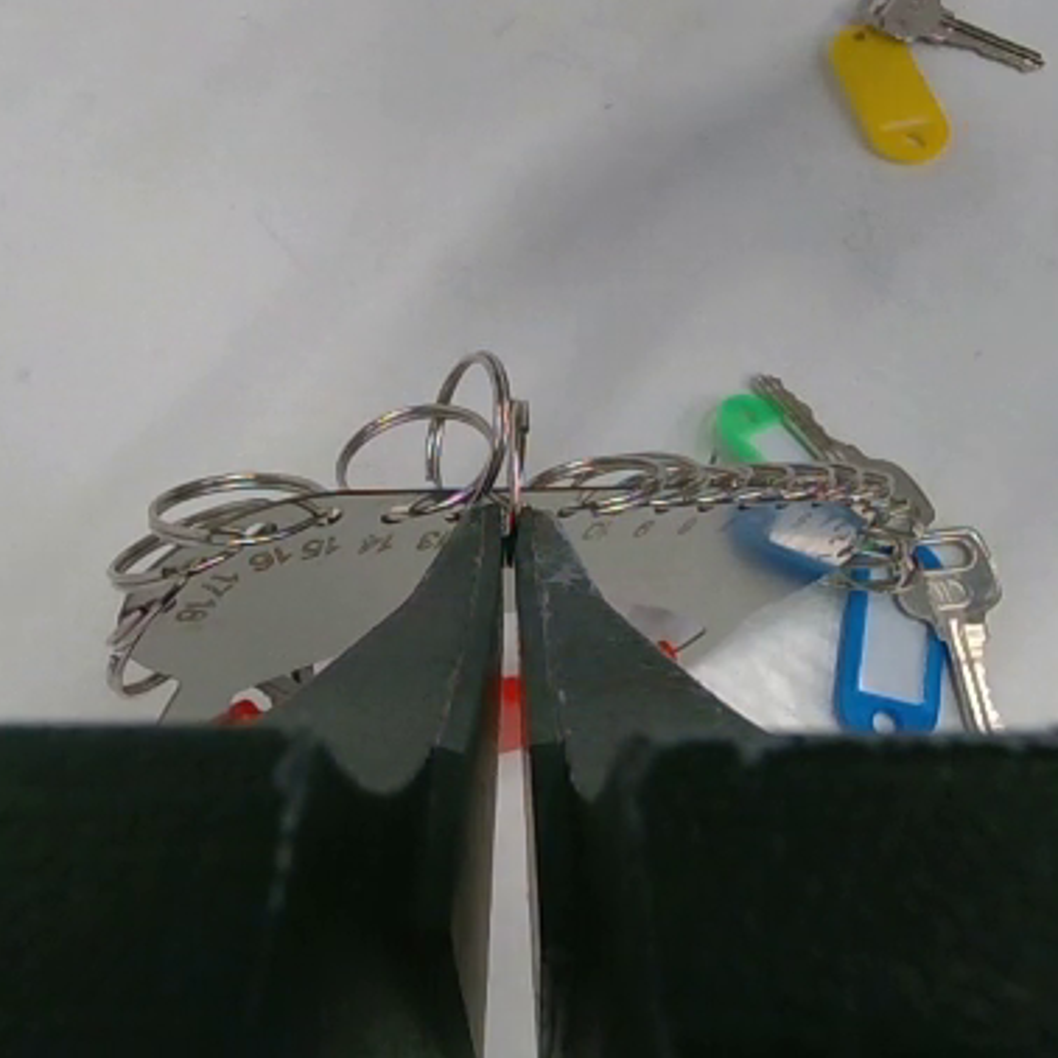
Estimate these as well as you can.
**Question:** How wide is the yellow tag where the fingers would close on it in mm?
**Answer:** 22 mm.

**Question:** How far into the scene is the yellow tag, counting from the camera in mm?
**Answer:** 295 mm.

